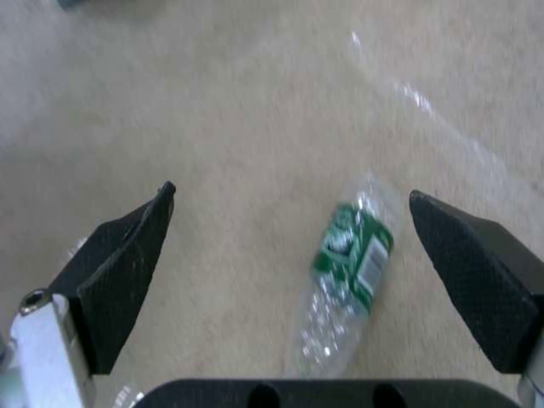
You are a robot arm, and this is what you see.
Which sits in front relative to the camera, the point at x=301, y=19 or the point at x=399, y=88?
the point at x=399, y=88
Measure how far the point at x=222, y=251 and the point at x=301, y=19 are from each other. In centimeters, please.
25 centimeters
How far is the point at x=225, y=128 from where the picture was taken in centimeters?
31 centimeters
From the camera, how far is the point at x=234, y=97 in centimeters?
33 centimeters
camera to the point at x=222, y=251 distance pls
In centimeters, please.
26 centimeters
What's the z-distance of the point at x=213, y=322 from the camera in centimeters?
24 centimeters
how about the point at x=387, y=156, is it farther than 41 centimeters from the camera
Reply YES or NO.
NO
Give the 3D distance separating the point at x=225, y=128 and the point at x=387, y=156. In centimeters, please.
17 centimeters
